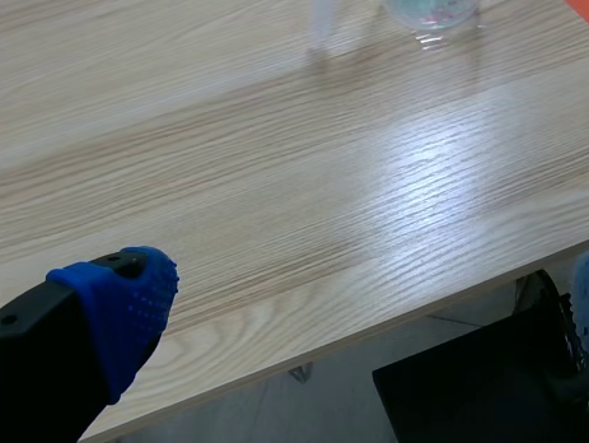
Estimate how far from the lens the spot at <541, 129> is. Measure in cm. 29.9 centimeters
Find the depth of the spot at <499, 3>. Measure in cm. 36.5 centimeters
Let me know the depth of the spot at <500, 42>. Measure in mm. 343 millimeters
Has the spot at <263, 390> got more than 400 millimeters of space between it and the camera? Yep
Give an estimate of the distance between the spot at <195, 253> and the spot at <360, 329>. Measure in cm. 10.6 centimeters
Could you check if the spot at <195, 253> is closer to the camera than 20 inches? Yep
